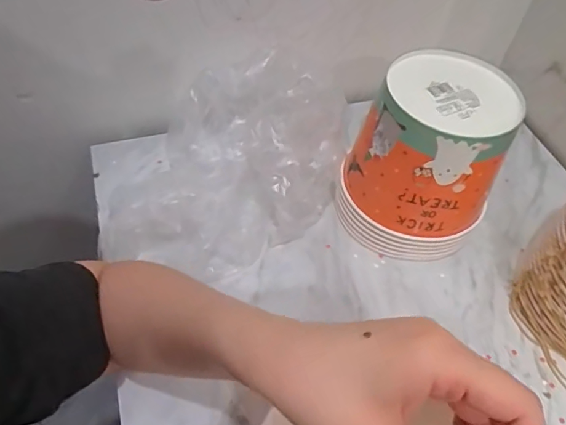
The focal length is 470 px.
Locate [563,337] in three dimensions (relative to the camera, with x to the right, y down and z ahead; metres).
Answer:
(0.276, 0.123, 0.458)

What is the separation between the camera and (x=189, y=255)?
0.505m

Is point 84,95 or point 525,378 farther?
point 84,95

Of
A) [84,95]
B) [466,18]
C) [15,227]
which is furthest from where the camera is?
[15,227]

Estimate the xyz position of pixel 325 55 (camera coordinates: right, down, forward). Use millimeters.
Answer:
(56, -204, 610)

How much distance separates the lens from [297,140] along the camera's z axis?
0.483m

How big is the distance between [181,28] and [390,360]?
0.466m

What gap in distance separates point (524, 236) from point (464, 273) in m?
0.100

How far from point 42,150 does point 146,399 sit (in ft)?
1.203

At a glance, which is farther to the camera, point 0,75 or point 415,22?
point 415,22

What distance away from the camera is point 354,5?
1.843ft

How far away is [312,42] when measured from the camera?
0.589m

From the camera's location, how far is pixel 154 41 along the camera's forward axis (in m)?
0.554

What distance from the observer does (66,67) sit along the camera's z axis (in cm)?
52.9

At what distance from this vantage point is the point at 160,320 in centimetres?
30.9

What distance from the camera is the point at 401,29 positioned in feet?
1.994

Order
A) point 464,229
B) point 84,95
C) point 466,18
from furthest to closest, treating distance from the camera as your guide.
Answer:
point 466,18 > point 84,95 > point 464,229

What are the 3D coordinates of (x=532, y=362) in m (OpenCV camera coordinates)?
(0.247, 0.148, 0.463)

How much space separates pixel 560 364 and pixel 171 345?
387mm

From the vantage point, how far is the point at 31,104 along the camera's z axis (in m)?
0.559

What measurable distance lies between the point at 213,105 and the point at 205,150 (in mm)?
60

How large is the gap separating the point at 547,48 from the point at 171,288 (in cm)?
60.3

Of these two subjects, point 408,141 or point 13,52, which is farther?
point 13,52
